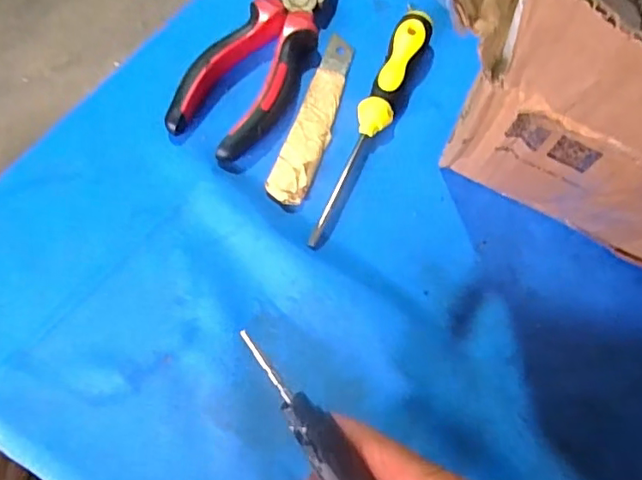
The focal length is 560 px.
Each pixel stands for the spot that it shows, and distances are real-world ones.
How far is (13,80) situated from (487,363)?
1.10m

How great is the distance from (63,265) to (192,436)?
111mm

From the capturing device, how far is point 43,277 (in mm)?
290

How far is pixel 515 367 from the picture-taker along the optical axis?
28.6 cm

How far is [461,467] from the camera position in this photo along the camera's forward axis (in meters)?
0.26

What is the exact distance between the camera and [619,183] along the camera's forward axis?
9.61 inches

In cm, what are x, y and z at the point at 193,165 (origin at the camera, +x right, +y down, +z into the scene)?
(-7.1, -4.2, 31.3)

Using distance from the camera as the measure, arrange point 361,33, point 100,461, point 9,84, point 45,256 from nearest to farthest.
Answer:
point 100,461, point 45,256, point 361,33, point 9,84

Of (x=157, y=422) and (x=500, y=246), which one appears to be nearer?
(x=157, y=422)

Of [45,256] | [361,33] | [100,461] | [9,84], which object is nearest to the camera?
[100,461]

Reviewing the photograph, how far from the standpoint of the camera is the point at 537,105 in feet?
0.75

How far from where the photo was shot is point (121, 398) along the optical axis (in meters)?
0.27

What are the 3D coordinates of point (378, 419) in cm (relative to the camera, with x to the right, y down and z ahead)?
(2.8, 8.8, 27.6)

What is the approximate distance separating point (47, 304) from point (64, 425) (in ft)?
0.20

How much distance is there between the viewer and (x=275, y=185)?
0.31 meters

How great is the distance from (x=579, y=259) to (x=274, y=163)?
0.18m

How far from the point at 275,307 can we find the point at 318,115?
0.384 ft

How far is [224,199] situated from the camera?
1.000 feet

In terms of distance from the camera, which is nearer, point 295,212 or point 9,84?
point 295,212

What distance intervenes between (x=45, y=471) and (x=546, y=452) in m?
0.24

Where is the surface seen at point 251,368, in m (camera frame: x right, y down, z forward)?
(-0.035, 0.064, 0.282)

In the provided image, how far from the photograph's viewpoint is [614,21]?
0.15 metres

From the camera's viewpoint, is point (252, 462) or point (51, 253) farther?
point (51, 253)
